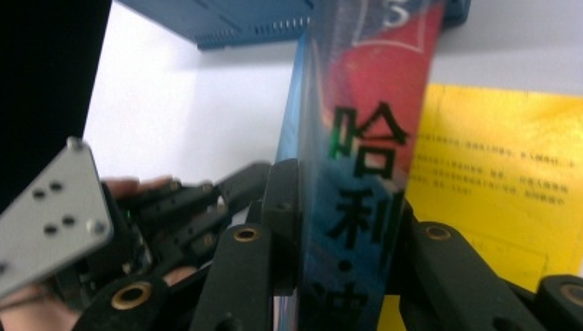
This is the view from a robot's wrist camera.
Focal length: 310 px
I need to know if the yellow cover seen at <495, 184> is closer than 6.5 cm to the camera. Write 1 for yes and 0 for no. 0
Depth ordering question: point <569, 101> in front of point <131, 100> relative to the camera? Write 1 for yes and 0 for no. 1
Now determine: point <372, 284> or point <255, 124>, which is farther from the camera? Point <255, 124>
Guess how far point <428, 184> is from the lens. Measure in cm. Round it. 16 cm
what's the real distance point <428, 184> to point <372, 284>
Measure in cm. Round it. 11 cm
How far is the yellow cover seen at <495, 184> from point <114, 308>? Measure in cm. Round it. 16 cm
